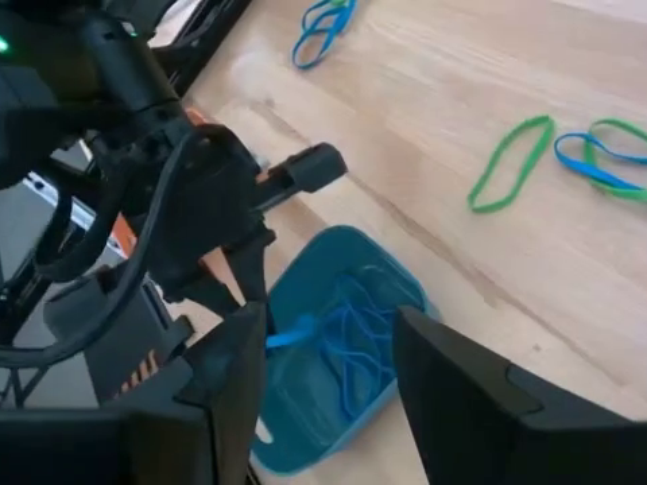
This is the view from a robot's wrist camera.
I'm trying to tell which is farther from the camera, the surface at (360,276) or the surface at (378,30).
(A) the surface at (378,30) (B) the surface at (360,276)
A
I'm trying to tell which is farther from the camera, the surface at (157,166) or the surface at (568,263).
(A) the surface at (568,263) (B) the surface at (157,166)
A
I'm trying to tell which is farther from the camera, the surface at (108,152) or the surface at (271,30).
(A) the surface at (108,152) (B) the surface at (271,30)
B
Depth estimate for the surface at (386,151), please.
(A) 14.6 in (B) 9.4 in (C) 22.7 in (D) 6.0 in
A
